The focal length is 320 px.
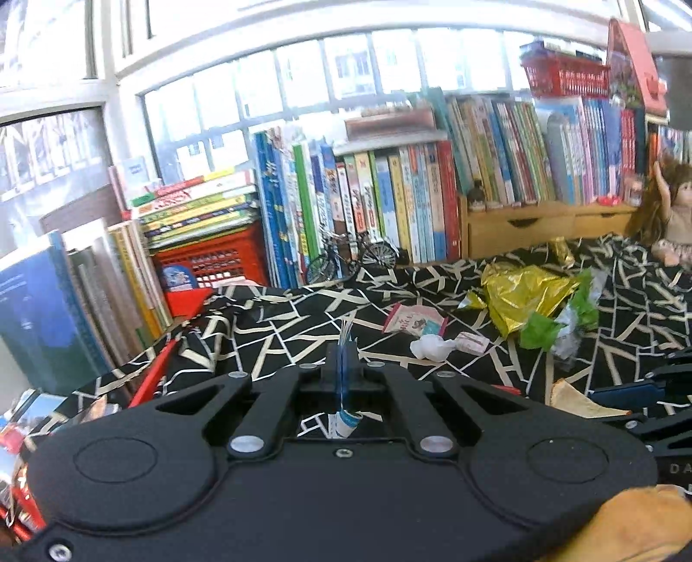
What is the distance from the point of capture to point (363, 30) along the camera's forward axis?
0.570 m

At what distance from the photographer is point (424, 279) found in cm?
49.4

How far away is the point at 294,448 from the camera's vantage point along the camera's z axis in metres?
0.060

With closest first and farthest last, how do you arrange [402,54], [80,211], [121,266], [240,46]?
[121,266] → [80,211] → [240,46] → [402,54]

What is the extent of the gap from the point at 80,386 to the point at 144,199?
1.228 feet

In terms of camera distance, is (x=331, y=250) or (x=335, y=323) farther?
(x=331, y=250)

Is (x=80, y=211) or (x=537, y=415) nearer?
(x=537, y=415)

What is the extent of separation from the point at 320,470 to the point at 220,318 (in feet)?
1.463

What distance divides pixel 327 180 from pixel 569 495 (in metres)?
0.556

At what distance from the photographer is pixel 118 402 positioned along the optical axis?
0.301 meters

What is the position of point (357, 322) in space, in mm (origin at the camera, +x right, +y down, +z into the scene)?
(20, 72, 473)

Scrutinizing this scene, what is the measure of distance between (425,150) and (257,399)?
1.793 ft

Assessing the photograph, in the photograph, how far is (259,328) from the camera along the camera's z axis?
1.627 feet

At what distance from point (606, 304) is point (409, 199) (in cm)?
39.6

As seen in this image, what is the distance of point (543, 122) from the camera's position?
51.2cm

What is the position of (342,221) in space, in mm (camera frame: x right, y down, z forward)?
(-2, -96, 585)

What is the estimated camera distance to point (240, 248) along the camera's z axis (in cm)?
54.6

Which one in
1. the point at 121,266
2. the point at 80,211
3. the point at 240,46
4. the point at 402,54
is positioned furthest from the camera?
the point at 402,54

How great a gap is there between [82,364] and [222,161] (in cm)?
65.8

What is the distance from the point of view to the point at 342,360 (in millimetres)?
118

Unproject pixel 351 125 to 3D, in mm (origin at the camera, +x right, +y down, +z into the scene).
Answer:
(14, -263, 533)

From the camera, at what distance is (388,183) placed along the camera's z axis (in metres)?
0.575

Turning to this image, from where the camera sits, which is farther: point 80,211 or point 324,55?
point 324,55
